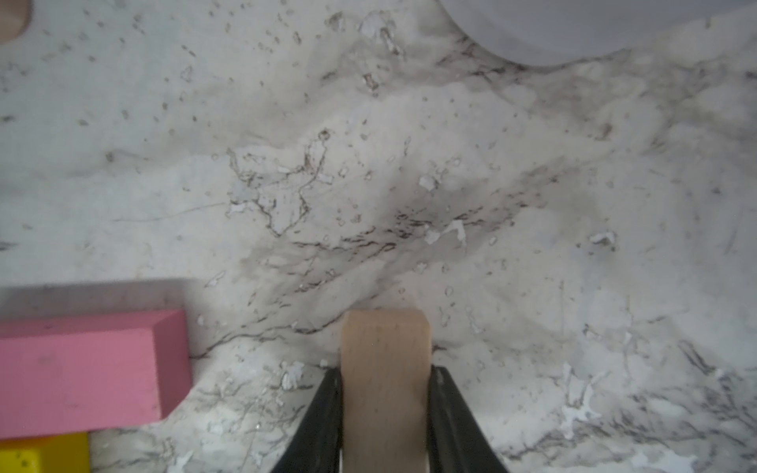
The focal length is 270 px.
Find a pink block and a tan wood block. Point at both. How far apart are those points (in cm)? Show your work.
Pink block: at (93, 371), depth: about 7.6 cm
Tan wood block: at (385, 337), depth: about 8.2 cm
Gap in the image plane: about 8.4 cm
Depth gap = 8.2 - 7.6 = 0.6 cm
Total distance = sqrt(gap in the image plane^2 + depth gap^2) = sqrt(8.4^2 + 0.6^2) = 8.4 cm
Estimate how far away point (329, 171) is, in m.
0.10
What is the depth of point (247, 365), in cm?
9.5
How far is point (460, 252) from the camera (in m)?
0.10
